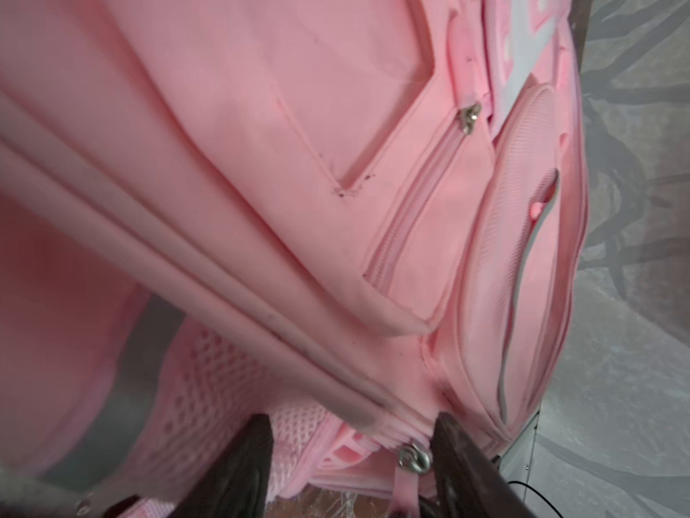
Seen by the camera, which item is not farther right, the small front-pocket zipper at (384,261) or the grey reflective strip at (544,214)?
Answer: the small front-pocket zipper
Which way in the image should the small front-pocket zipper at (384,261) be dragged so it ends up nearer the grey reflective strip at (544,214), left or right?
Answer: right
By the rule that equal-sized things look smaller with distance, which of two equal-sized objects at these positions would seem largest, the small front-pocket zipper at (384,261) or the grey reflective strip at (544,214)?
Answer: the small front-pocket zipper
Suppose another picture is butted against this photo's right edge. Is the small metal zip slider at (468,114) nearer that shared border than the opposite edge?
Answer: yes
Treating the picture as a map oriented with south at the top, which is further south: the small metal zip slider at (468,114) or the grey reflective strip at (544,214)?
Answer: the small metal zip slider
